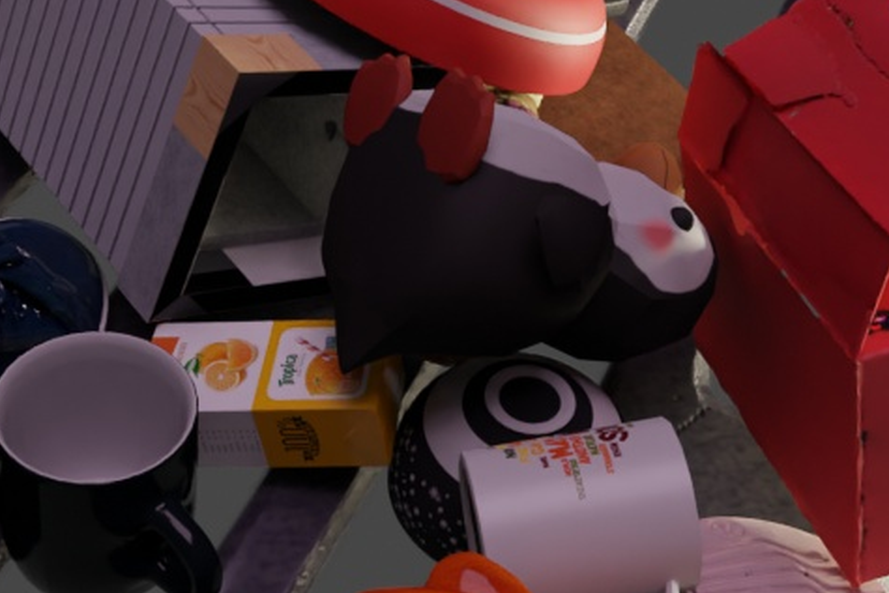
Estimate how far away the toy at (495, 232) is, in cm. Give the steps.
Opposite edges: (322, 252), (715, 254)
Physical size ~ 18.2 cm
Apparent size = sqrt((715 - 322)**2 + (254 - 252)**2) = 393 px
Focal length ~ 1720 px
Depth = focal length * physical size / apparent size = 1720 * 18.2 / 393 = 79.7 cm
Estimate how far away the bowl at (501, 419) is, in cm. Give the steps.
Opposite edges: (400, 526), (581, 372)
Physical size ~ 11.2 cm
Apparent size = sqrt((581 - 400)**2 + (526 - 372)**2) = 238 px
Depth = focal length * physical size / apparent size = 1720 * 11.2 / 238 = 80.9 cm
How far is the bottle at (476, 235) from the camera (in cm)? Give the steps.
Opposite edges: (469, 76), (481, 357)
Physical size ~ 14.6 cm
Apparent size = sqrt((481 - 469)**2 + (357 - 76)**2) = 281 px
Depth = focal length * physical size / apparent size = 1720 * 14.6 / 281 = 89.4 cm
